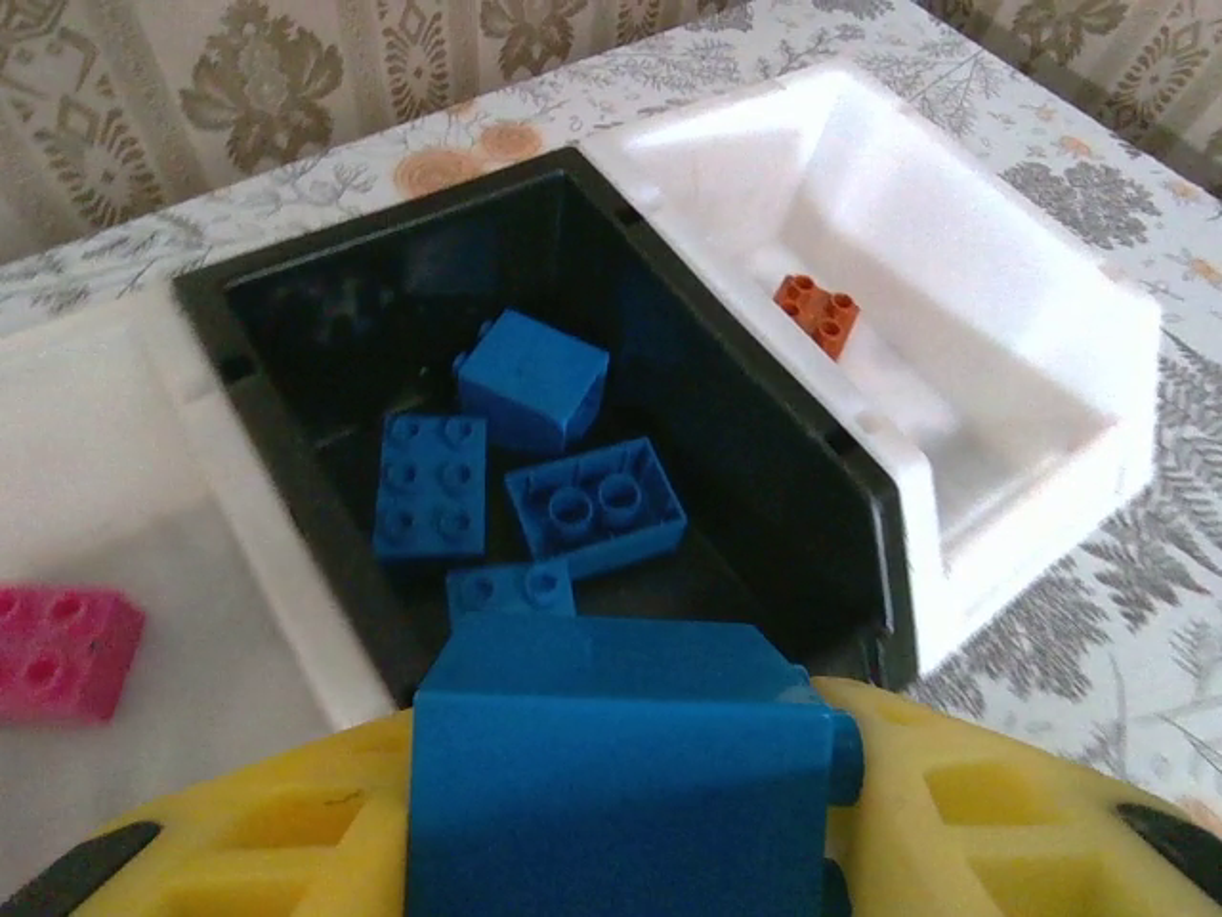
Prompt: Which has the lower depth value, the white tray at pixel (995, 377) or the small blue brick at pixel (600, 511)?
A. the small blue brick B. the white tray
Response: A

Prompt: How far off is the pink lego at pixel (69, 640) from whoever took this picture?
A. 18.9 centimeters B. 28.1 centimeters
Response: A

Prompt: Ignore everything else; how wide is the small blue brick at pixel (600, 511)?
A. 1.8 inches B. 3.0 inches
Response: A

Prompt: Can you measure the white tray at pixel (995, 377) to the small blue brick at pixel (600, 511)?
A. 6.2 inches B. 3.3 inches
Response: A

